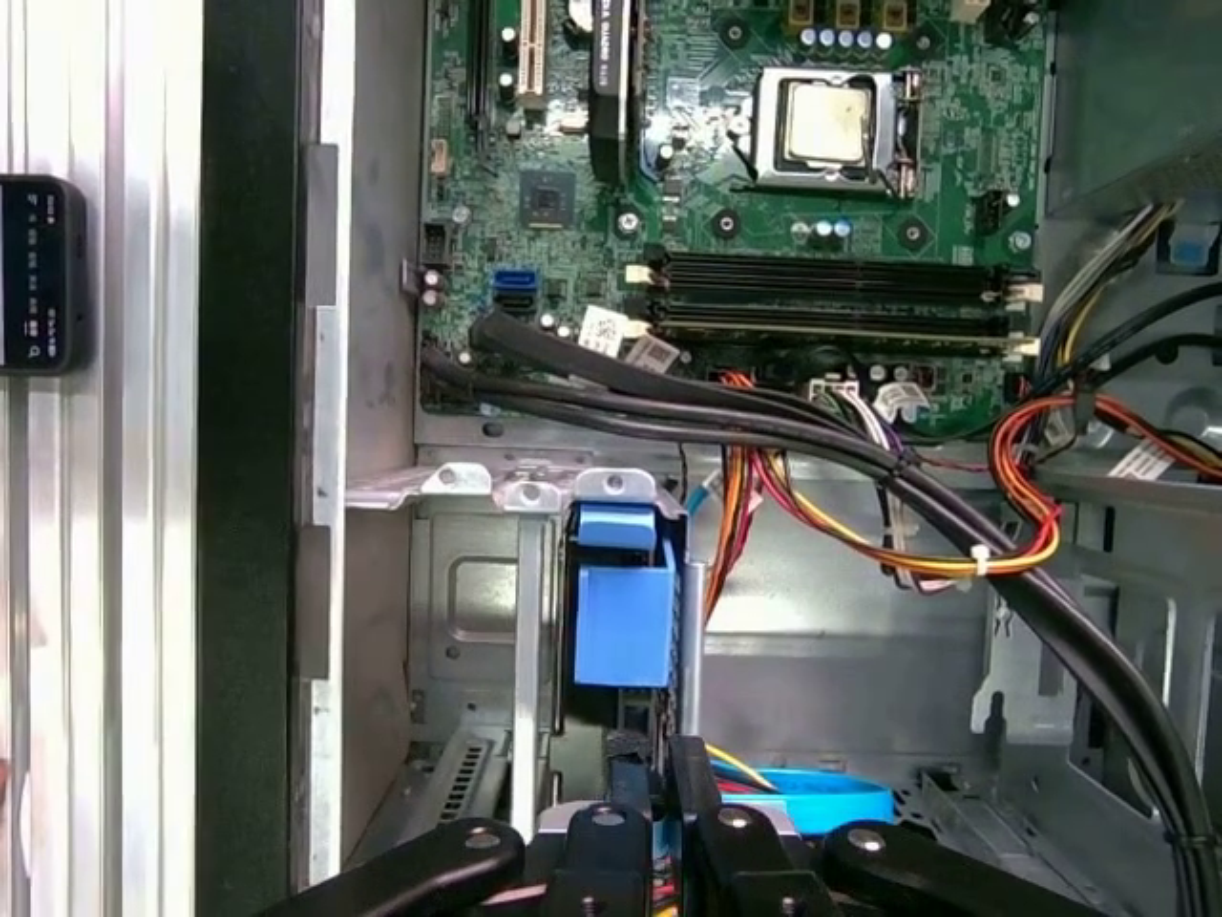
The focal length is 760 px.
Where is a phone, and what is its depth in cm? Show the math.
Pixel: (44, 277)
Endpoints: (44, 176), (44, 375)
Apparent size = 375 − 176 = 199 px
Physical size ≈ 7.9 cm
Distance from the camera = focal length × physical size ÷ apparent size = 760 × 7.9 ÷ 199 = 30.2 cm
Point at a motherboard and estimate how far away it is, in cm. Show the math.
Pixel: (783, 191)
Endpoints: (424, 202), (1035, 219)
Apparent size = √((1035 − 424)² + (219 − 202)²) = 611 px
Physical size ≈ 24.5 cm
Distance from the camera = focal length × physical size ÷ apparent size = 760 × 24.5 ÷ 611 = 30.5 cm
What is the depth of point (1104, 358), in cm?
29.7
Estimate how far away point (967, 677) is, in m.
0.327
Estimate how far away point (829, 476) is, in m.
0.321
